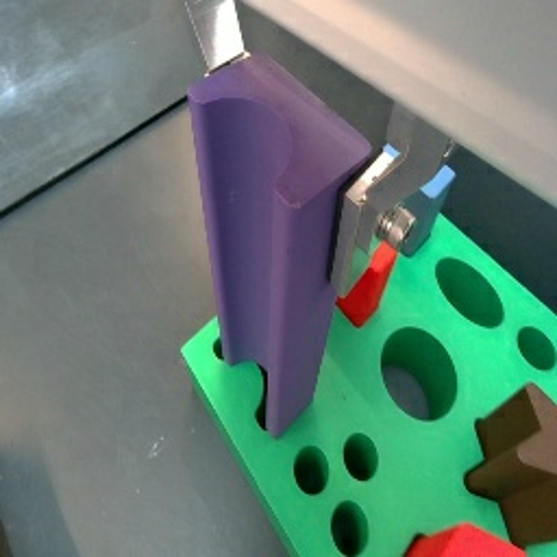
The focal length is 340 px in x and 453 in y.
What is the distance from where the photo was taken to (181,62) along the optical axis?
1.453ft

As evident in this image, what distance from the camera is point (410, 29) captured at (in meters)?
0.065

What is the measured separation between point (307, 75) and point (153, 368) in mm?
309

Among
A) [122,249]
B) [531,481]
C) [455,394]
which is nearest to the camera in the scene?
[531,481]

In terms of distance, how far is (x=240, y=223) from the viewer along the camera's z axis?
0.165 meters

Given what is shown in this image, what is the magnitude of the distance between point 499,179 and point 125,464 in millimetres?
364

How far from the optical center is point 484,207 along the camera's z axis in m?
0.321

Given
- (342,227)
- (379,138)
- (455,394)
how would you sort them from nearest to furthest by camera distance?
1. (342,227)
2. (455,394)
3. (379,138)

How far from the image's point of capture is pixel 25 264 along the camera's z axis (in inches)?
13.14

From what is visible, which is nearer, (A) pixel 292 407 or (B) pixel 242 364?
(A) pixel 292 407

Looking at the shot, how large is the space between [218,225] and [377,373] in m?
0.140

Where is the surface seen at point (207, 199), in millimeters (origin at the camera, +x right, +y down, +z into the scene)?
(-29, -27, 155)

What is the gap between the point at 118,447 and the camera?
260 millimetres

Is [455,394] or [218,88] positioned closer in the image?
[218,88]

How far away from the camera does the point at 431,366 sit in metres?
0.261

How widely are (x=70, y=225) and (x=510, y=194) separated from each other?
0.430 meters

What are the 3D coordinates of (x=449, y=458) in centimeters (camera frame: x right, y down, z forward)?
(11.1, 8.4, 21.1)

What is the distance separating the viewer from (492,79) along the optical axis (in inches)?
2.32

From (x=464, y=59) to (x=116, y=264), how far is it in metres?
0.333

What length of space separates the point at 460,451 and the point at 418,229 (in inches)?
4.79

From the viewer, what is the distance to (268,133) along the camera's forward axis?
0.129m

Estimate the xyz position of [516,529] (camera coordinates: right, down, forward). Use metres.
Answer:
(0.137, 0.106, 0.189)
